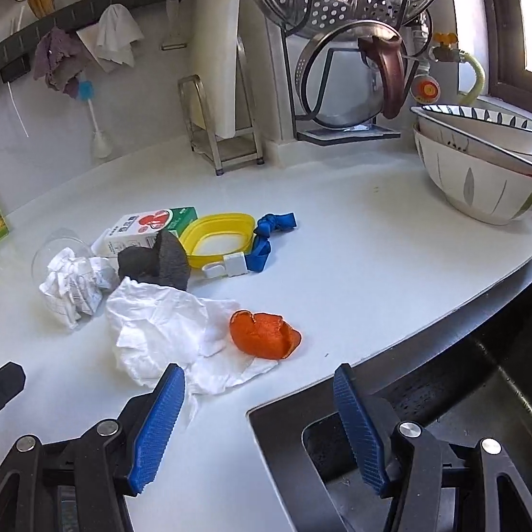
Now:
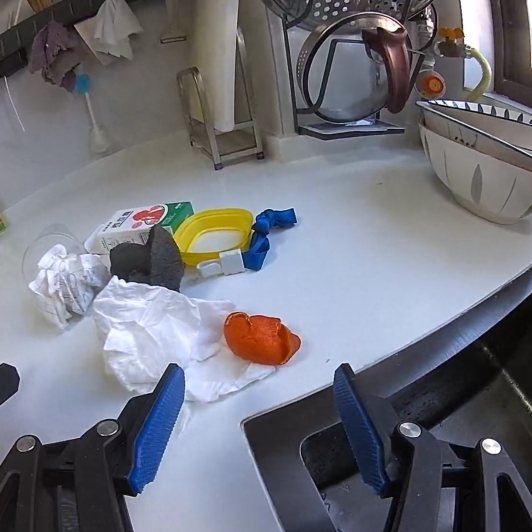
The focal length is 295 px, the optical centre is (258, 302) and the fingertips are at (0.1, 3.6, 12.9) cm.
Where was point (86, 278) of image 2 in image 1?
[96, 280]
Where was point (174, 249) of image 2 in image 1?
[181, 252]
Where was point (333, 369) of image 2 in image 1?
[333, 367]
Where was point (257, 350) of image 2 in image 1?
[261, 345]
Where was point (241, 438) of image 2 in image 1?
[247, 428]
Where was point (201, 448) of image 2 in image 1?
[209, 439]
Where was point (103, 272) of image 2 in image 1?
[111, 274]
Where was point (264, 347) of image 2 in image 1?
[267, 342]
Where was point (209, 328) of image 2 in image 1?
[216, 325]
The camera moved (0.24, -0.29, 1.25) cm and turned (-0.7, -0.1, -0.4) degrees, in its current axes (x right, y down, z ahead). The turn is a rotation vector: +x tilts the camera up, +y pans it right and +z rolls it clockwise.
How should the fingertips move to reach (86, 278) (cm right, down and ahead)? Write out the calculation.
Match in image 1: (96, 280)
Lens distortion: too large to triangulate
Depth by eye ≈ 21.8 cm
Right of the camera ≈ -14.5 cm
Down from the camera ≈ -2.0 cm
From the fingertips = (right, down, depth) − fingertips = (-14.5, -2.0, 21.8) − (0.1, 3.6, 12.9) = (-14.6, -5.6, 8.9) cm
Between the fingers? no
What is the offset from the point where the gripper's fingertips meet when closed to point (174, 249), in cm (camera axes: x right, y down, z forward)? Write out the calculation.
Match in image 1: (181, 252)
Lens distortion: small
With the camera's turn undone = (181, 252) rotated by (0.7, 0.1, 0.4) degrees = (182, 248)
Shift in x = 182 − 174 = 8 px, too small to triangulate
Depth by eye ≈ 19.8 cm
Right of the camera ≈ -5.9 cm
Down from the camera ≈ -3.7 cm
From the fingertips = (right, down, depth) − fingertips = (-5.9, -3.7, 19.8) − (0.1, 3.6, 12.9) = (-6.0, -7.3, 6.9) cm
Between the fingers? no
